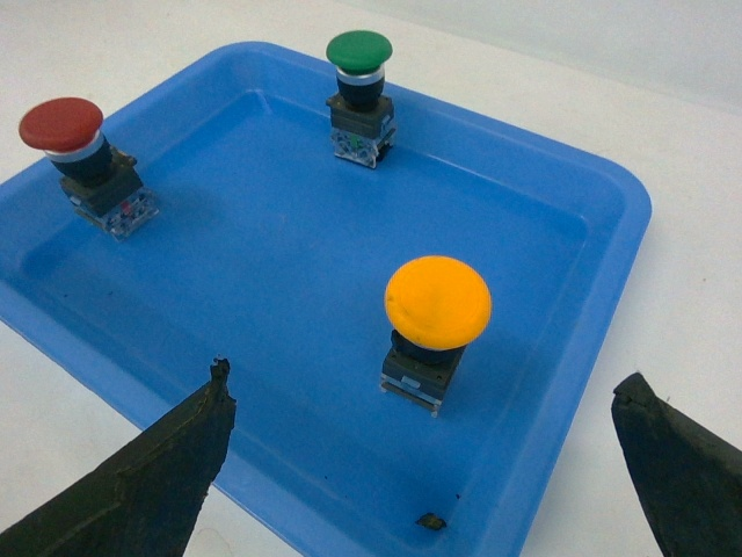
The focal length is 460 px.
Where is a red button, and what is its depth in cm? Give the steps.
Location: (62, 124)
Edges: (19, 125), (101, 125)
Apparent span = 101 - 19 = 82 px
True span: about 3.8 cm
Distance = focal length * true span / apparent span = 460 * 3.8 / 82 = 21.3 cm
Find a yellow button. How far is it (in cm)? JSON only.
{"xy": [438, 301], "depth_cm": 16.4}
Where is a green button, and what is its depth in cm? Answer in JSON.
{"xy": [358, 49], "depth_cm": 26.3}
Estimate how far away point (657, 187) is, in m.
0.309
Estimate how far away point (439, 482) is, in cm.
19.7
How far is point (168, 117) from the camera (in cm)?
32.6
